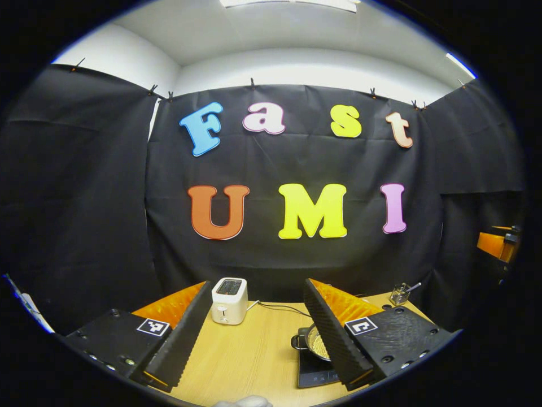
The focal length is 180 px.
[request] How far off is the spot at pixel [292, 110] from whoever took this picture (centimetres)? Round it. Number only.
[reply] 70
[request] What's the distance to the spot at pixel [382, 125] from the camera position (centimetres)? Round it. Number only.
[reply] 68
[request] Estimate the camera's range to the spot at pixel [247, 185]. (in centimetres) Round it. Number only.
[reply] 71
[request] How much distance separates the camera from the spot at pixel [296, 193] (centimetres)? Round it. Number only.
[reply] 70
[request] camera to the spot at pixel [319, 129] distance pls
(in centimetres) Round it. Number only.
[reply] 69
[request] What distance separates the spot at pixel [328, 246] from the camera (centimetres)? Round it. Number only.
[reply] 70
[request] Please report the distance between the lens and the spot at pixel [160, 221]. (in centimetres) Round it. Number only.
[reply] 72
